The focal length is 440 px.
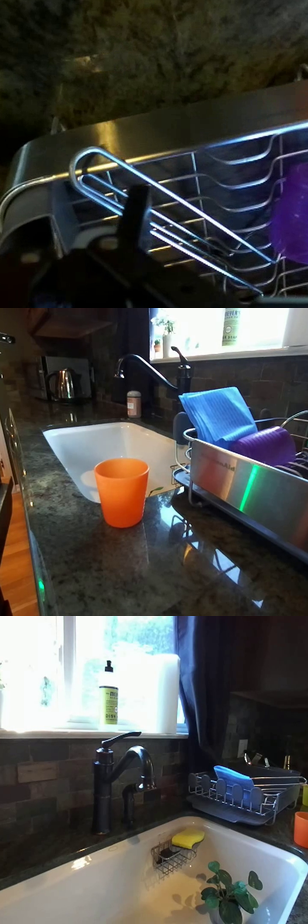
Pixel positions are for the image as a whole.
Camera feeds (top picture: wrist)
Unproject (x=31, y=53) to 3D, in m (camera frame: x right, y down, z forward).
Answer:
(-0.112, -0.092, 0.412)

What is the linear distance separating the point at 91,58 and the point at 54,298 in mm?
337

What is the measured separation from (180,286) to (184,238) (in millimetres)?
400

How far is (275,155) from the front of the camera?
438 mm

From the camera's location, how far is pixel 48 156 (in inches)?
14.43

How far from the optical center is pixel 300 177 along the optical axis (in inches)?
16.57

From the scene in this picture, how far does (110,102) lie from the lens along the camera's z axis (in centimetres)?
44.6

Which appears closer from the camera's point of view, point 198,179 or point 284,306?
point 284,306

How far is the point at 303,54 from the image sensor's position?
43.7cm

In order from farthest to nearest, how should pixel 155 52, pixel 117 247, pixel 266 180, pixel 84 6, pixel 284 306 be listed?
pixel 266 180 → pixel 155 52 → pixel 84 6 → pixel 117 247 → pixel 284 306

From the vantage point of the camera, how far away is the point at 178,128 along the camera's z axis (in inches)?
14.32

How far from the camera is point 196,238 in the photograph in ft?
1.59

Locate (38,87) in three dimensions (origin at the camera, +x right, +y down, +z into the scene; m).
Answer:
(-0.111, -0.064, 0.431)

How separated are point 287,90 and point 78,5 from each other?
199mm

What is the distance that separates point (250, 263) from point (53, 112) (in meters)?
0.28

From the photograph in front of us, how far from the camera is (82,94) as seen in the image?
1.441 feet

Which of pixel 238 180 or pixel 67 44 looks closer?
pixel 67 44
